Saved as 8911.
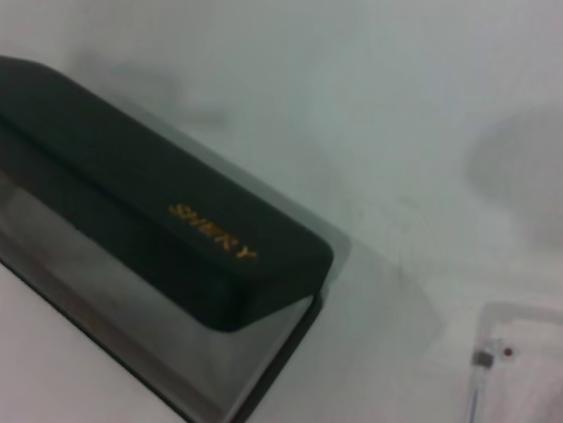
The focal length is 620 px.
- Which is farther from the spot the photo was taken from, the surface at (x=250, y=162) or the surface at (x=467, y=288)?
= surface at (x=250, y=162)
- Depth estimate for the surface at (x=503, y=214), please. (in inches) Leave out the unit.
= 9.1
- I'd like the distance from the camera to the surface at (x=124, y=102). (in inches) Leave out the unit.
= 11.3
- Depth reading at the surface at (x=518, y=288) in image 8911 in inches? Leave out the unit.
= 8.7
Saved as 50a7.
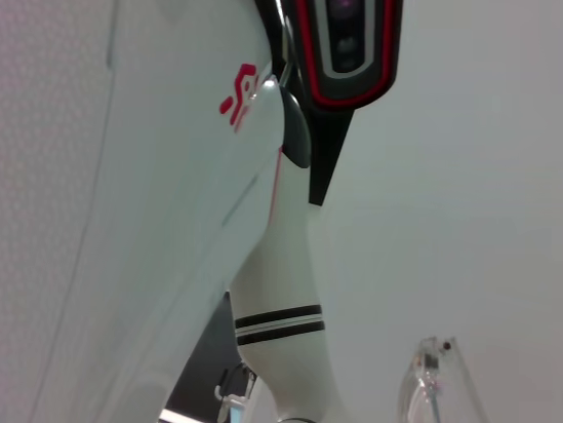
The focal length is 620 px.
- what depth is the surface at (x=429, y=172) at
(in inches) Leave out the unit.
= 31.2
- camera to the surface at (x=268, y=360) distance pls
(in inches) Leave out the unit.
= 16.6
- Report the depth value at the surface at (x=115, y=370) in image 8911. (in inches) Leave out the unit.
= 10.1
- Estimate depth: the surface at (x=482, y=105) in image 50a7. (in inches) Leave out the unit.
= 31.8
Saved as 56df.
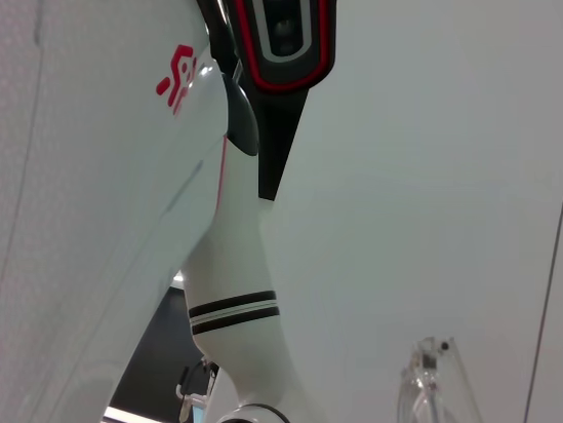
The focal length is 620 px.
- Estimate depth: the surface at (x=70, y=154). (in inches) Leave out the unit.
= 8.0
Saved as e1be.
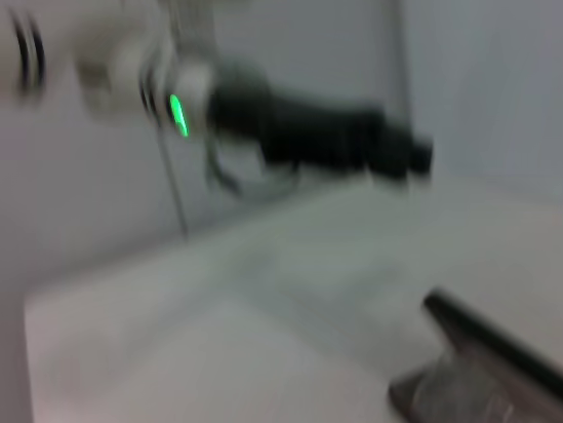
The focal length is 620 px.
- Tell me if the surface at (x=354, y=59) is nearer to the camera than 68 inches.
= yes
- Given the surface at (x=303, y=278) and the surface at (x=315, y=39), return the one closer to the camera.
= surface at (x=303, y=278)
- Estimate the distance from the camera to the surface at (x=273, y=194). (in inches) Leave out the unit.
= 36.9
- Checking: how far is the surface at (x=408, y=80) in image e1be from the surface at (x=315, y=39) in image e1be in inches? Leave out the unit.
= 5.6
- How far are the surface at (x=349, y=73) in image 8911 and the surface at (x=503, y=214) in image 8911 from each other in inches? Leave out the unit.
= 3.4
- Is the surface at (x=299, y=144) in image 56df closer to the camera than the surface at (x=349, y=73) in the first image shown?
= no
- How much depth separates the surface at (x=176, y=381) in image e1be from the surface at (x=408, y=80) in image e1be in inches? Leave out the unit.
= 11.7
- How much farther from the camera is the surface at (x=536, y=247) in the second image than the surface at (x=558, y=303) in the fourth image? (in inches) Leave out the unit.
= 6.6
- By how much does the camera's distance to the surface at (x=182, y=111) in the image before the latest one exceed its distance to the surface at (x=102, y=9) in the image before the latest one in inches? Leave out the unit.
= 3.1
